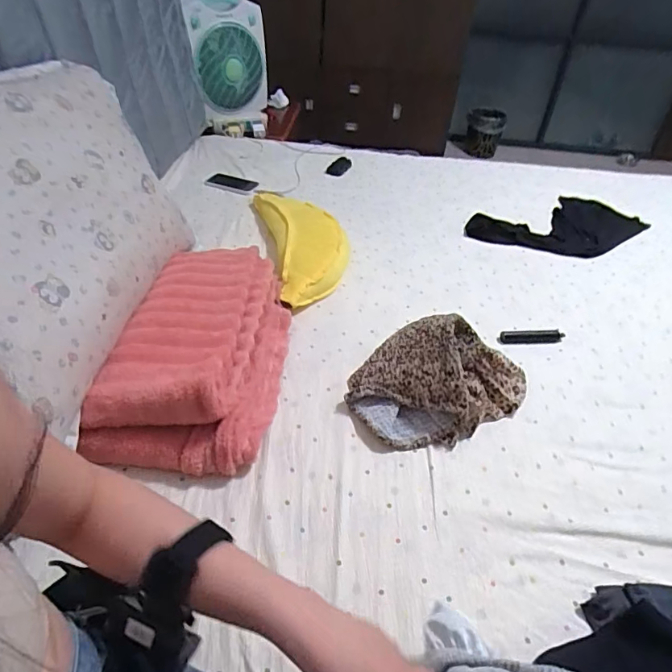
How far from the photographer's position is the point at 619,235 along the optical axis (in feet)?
4.21

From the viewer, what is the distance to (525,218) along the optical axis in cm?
130.8

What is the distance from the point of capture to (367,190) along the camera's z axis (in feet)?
4.58

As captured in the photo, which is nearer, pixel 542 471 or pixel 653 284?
pixel 542 471

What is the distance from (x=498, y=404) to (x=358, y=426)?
24.3cm

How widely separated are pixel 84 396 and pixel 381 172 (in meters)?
1.18

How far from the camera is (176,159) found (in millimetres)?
1377

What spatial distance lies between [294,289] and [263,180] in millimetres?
653

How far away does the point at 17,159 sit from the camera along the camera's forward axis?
2.061 feet

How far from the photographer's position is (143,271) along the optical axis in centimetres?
79.1

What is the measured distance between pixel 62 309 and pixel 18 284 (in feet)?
0.18

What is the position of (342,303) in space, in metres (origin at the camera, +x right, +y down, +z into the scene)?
(0.014, -0.067, 0.963)

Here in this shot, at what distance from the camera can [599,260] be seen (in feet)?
3.85

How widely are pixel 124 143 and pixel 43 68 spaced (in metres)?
0.16

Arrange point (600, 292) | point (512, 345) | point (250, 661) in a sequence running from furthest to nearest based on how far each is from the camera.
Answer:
1. point (600, 292)
2. point (512, 345)
3. point (250, 661)

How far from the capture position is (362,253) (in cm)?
110.5

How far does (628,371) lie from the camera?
2.789ft

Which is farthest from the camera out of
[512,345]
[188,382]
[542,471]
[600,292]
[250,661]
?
[600,292]

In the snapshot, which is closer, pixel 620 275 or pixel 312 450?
pixel 312 450

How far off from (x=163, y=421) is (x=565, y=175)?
1629 mm

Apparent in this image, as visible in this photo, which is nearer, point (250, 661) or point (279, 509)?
point (250, 661)

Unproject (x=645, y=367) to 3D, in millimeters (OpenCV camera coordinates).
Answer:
(572, 57, 864)

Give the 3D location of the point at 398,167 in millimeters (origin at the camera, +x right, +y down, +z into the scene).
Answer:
(205, -555, 1537)
